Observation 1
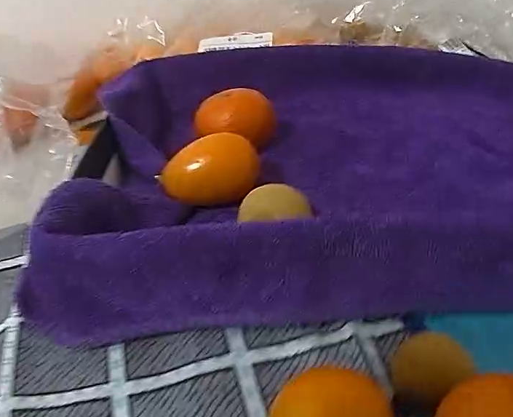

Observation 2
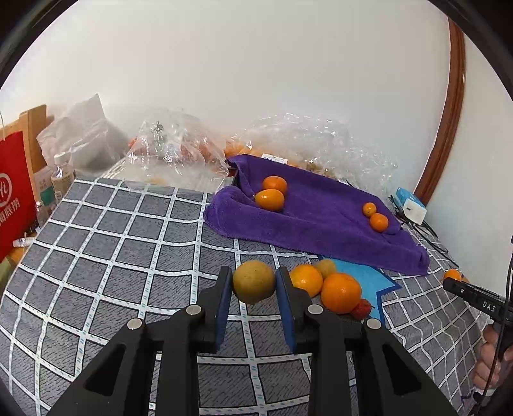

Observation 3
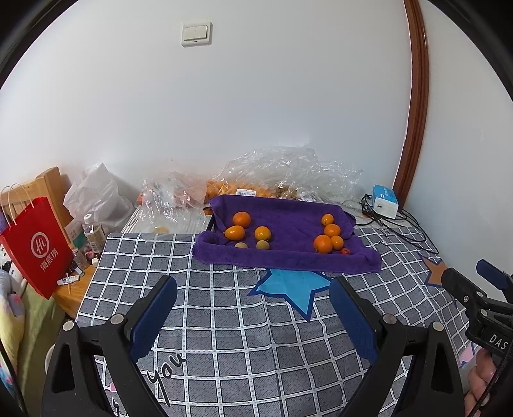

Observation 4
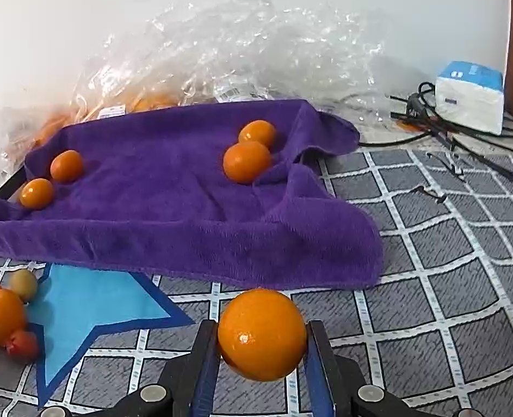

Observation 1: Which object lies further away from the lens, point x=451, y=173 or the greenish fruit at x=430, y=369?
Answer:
Point x=451, y=173
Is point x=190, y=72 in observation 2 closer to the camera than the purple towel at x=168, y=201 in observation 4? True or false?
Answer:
False
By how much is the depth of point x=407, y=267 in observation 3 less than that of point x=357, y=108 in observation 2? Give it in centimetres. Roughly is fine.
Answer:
10 centimetres
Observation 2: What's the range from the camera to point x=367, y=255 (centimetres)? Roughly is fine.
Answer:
23 centimetres
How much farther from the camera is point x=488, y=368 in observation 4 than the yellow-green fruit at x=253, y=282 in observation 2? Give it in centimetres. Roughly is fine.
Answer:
2 centimetres
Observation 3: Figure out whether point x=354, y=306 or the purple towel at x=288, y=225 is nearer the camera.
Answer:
Point x=354, y=306
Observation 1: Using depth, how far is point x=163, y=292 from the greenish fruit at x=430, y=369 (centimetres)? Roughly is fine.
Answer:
9 centimetres
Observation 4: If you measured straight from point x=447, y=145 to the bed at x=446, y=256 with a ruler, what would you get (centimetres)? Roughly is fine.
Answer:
17 centimetres
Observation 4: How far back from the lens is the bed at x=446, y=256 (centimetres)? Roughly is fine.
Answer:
19 centimetres
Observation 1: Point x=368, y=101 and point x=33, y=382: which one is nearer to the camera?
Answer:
Point x=33, y=382
